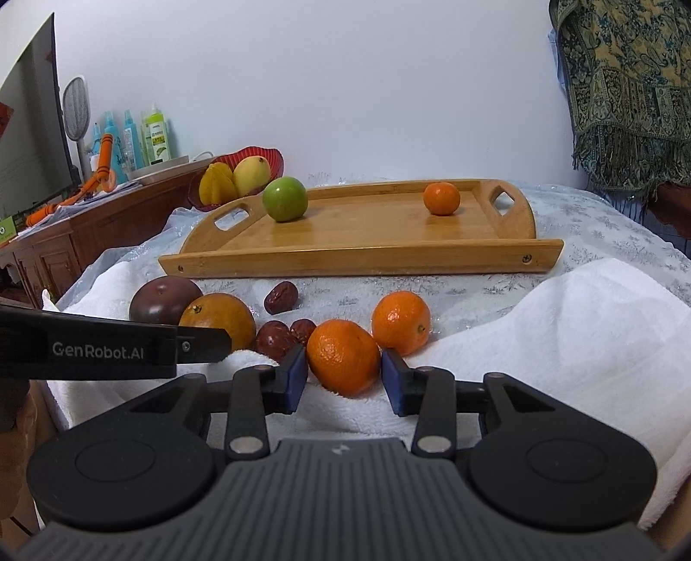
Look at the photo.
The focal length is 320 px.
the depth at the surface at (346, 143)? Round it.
Approximately 77 centimeters

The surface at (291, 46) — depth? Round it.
Approximately 68 centimeters

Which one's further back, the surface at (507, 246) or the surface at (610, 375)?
The surface at (507, 246)

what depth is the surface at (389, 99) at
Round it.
Approximately 70 centimeters

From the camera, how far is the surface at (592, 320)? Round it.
Approximately 16 centimeters

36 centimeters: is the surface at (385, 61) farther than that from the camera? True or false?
True

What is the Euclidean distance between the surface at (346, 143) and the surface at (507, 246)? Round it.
Approximately 65 centimeters

